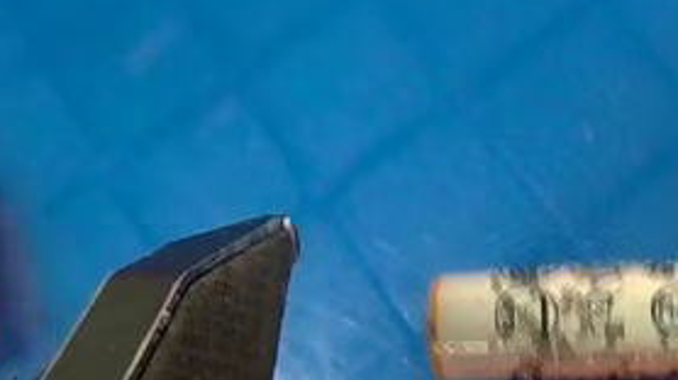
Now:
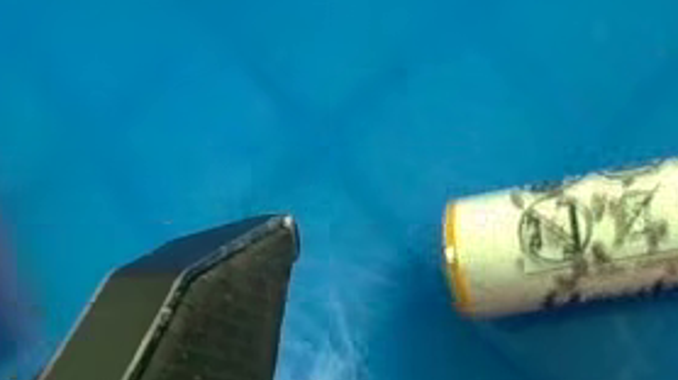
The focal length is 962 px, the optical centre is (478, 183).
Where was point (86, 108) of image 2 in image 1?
[110, 135]
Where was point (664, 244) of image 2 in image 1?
[620, 343]
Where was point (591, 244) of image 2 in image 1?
[556, 334]
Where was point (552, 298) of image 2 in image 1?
[517, 376]
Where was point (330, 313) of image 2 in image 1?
[318, 356]
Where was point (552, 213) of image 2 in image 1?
[525, 300]
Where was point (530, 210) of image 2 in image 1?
[506, 295]
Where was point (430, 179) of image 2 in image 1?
[417, 251]
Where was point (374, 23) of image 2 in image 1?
[384, 92]
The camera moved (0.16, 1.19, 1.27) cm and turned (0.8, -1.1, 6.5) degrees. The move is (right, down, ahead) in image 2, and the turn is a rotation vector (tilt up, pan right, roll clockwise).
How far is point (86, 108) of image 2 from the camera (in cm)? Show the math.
Match in image 1: (110, 135)
Lens distortion: small
Corrected for the turn = (110, 135) rotated by (-0.8, 1.1, -6.5) degrees = (129, 189)
Disparity in y = 189 − 108 = 81 px
Pixels from centre = 189 − 183 = 6 px
Depth = (focal length × move down − pixels from centre × move ahead) / disparity = (962 × 1.19 − 6 × 1.27) / 81 = (1144.78 − 7.62) / 81 = 1137.16 / 81 = 14.0 cm
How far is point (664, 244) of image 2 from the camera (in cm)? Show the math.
Match in image 1: (620, 343)
Lens distortion: small
Corrected for the turn = (620, 343) rotated by (-0.8, 1.1, -6.5) degrees = (657, 339)
Disparity in y = 339 − 244 = 95 px
Pixels from centre = 339 − 183 = 156 px
Depth = (focal length × move down − pixels from centre × move ahead) / disparity = (962 × 1.19 − 156 × 1.27) / 95 = (1144.78 − 198.12) / 95 = 946.66 / 95 = 10.0 cm
